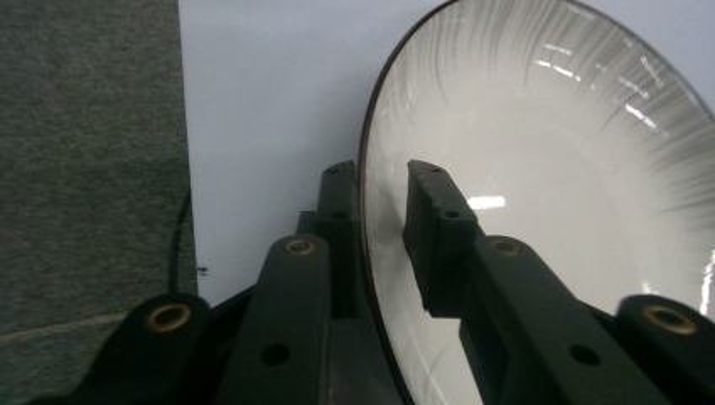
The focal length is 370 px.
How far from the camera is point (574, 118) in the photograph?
0.158 metres

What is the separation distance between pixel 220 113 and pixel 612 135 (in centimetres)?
16.4

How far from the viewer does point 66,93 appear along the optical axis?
0.701 metres

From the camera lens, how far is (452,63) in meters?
0.130

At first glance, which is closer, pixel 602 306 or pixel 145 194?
pixel 602 306

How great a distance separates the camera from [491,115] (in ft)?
0.465

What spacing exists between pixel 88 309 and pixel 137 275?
90mm

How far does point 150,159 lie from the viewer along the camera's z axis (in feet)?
2.375

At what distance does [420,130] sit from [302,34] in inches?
2.18

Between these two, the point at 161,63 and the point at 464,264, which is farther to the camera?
the point at 161,63

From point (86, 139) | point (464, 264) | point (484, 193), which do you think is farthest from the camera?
point (86, 139)

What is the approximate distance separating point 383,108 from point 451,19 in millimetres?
36

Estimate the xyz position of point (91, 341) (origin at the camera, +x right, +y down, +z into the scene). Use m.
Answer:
(-0.455, 0.238, 0.621)

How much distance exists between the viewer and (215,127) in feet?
0.360

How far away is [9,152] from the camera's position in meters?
0.645

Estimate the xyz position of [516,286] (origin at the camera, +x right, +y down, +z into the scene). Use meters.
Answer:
(0.027, 0.014, 0.062)

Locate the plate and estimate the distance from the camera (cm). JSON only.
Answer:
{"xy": [547, 210], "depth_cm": 14.1}

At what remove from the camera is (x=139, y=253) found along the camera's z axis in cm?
67.8
